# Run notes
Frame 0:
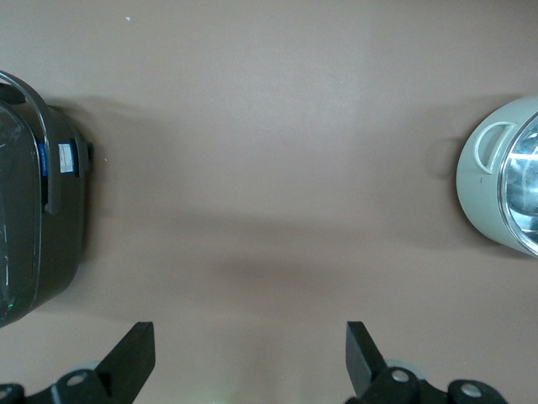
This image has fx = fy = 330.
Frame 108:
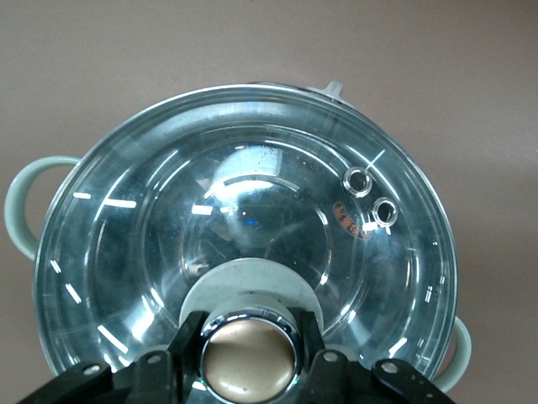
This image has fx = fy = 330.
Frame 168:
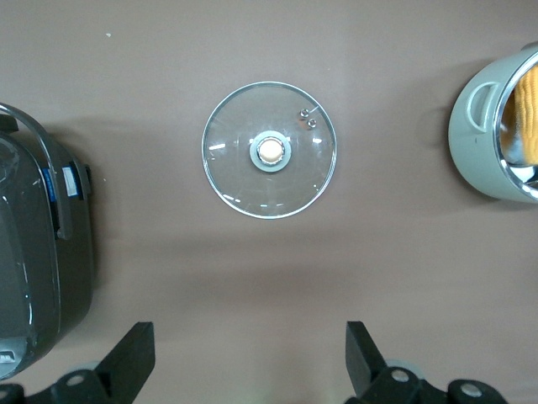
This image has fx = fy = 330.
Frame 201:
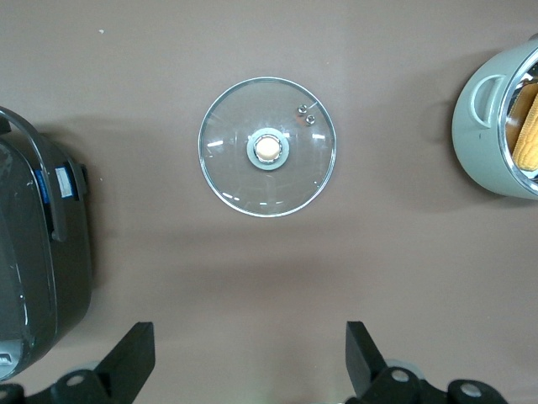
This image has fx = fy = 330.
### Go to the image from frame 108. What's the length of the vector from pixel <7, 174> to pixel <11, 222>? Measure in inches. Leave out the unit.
6.0

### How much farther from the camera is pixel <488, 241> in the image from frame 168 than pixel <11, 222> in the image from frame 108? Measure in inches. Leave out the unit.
16.9

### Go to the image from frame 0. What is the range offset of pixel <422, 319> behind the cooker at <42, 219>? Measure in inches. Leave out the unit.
5.6

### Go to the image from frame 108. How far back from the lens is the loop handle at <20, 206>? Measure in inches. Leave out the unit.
7.6

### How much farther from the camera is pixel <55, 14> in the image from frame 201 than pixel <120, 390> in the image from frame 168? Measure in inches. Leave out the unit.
16.1

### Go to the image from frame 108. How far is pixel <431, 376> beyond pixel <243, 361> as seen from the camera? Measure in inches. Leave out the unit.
2.1

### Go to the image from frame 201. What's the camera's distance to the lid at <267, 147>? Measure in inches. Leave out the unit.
20.7

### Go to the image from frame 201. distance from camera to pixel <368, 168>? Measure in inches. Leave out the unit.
22.8

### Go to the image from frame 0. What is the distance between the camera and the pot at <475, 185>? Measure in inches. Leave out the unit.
19.0

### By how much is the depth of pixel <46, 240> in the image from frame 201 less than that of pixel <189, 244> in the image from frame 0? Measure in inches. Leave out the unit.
6.8

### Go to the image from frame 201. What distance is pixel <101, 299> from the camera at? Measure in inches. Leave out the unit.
23.9

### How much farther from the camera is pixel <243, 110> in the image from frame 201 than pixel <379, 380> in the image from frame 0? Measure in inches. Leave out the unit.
17.8

